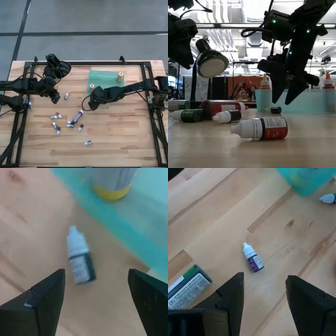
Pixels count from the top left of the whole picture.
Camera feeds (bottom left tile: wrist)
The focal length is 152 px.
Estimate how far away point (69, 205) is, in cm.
14.3
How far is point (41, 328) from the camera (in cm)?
6.2
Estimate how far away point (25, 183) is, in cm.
14.8
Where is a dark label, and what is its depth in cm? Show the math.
Pixel: (78, 261)
Opposite edges: (76, 256), (83, 282)
Size in the image = √((83 − 76)² + (282 − 256)²) = 27 px
Actual size ≈ 2.1 cm
Depth = focal length × actual size / size in the image = 152 × 2.1 / 27 = 11.8 cm
